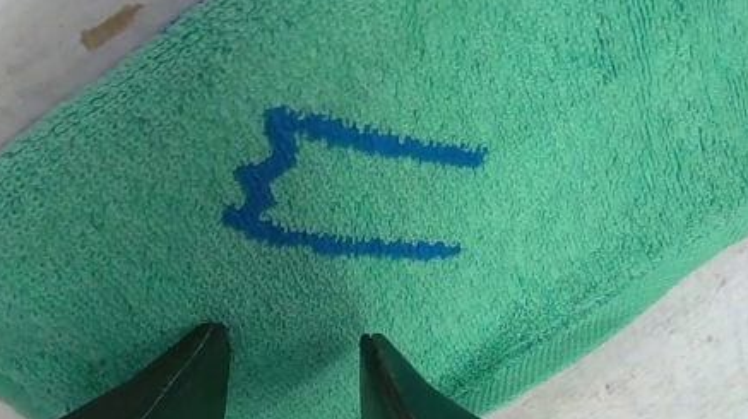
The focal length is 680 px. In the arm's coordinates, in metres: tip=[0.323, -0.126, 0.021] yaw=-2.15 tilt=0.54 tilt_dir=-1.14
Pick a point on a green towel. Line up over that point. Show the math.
Green towel: pixel (528, 79)
Spot straight below the gripper: (284, 332)
Offset right in the picture ≈ 0.055 m
Offset up in the picture ≈ 0.054 m
Picture right, in the arm's axes = (cos(yaw), sin(yaw)) = (cos(-2.15), sin(-2.15)) = (-0.547, -0.837)
Picture up, in the arm's axes = (-sin(yaw), cos(yaw)) = (0.837, -0.547)
Move = offset right × picture right + offset up × picture up = 0.055 × (-0.547, -0.837) + 0.054 × (0.837, -0.547) = (0.015, -0.076) m
Goal = tip + move = (0.323, -0.126) + (0.015, -0.076) = (0.338, -0.202) m
Distance to move = √(0.015² + (-0.076)²) = 0.077 m
Lined up already (within 0.02 m)? 0.077 ≥ 0.02, so no
